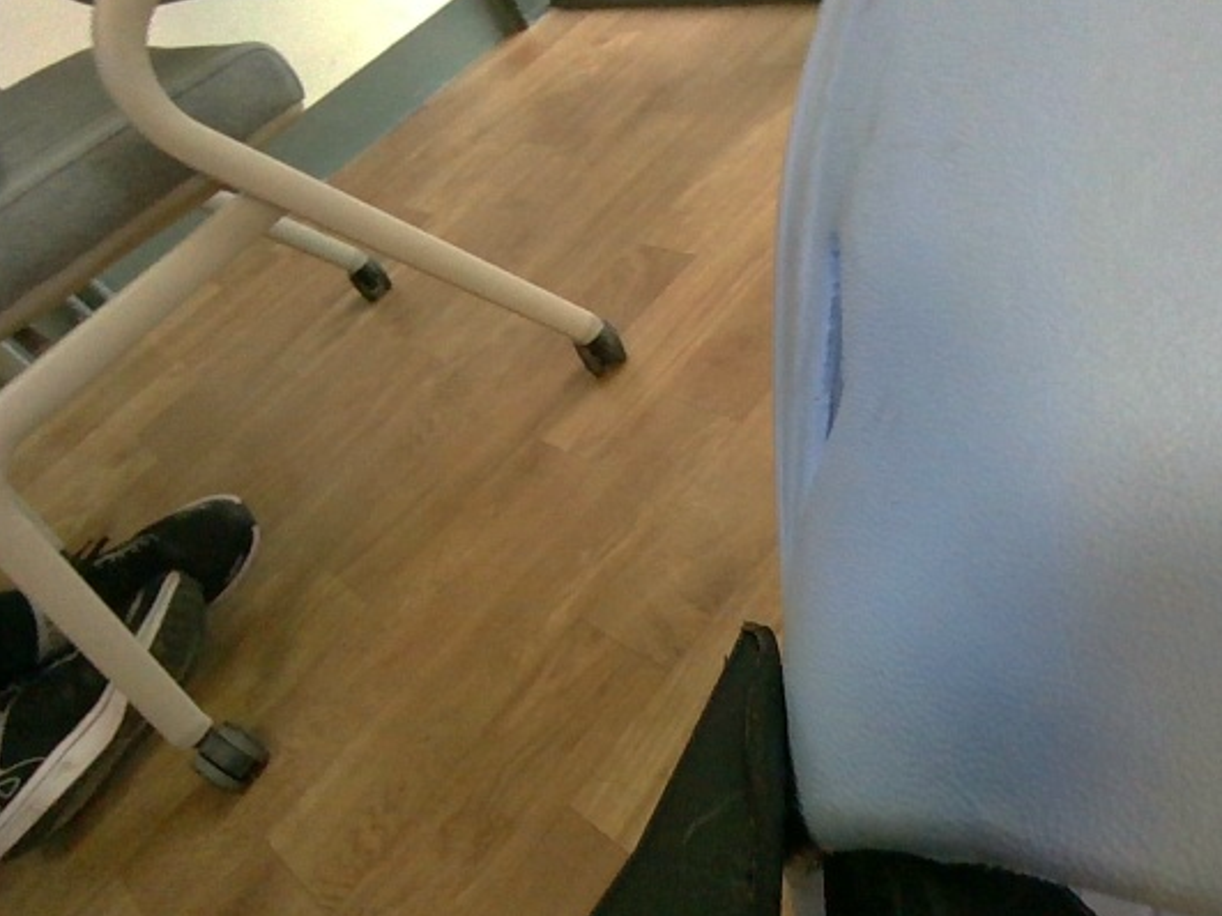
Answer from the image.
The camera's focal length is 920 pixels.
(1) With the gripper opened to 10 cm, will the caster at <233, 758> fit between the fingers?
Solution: Yes.
